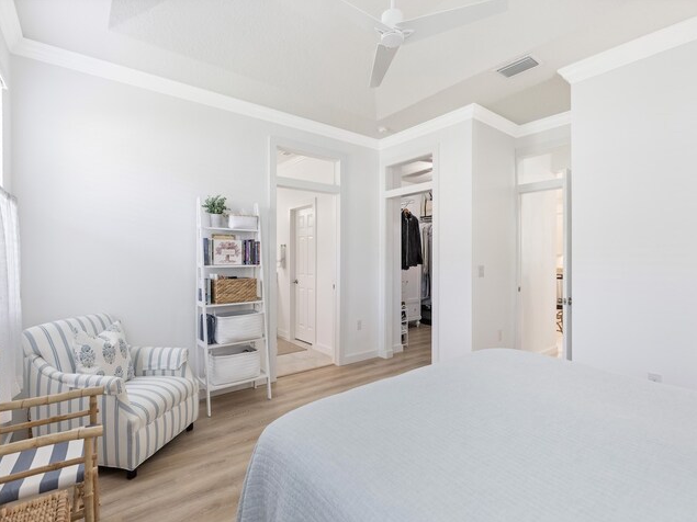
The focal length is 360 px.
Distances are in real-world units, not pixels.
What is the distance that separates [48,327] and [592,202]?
379 centimetres

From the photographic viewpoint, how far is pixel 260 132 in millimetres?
3475

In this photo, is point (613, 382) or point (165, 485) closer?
point (613, 382)

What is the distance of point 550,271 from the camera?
4.36 m

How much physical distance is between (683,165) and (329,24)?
2518 millimetres

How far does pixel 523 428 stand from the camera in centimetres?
111

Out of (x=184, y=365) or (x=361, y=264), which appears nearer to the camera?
(x=184, y=365)

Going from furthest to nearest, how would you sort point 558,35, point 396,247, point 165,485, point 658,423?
1. point 396,247
2. point 558,35
3. point 165,485
4. point 658,423

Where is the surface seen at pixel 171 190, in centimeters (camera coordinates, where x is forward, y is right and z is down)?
(299, -148, -59)

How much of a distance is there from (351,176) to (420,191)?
817mm

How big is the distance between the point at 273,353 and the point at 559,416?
2.81 m

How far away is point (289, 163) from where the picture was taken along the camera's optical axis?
16.9ft

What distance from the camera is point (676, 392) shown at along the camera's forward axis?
1.41 m

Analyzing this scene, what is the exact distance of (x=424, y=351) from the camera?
4.74 meters

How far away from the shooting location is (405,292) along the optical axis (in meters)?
6.22

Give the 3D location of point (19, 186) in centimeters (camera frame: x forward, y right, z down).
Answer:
(238, -219, -49)

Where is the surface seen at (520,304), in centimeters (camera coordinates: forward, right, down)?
(388, 187, 47)

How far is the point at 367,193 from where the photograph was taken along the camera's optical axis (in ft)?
14.1

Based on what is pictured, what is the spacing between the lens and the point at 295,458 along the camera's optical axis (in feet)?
3.30

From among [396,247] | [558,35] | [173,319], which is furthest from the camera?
[396,247]

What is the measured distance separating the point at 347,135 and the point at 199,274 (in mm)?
2251

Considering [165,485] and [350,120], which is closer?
[165,485]

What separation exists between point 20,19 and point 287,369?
3.50 meters
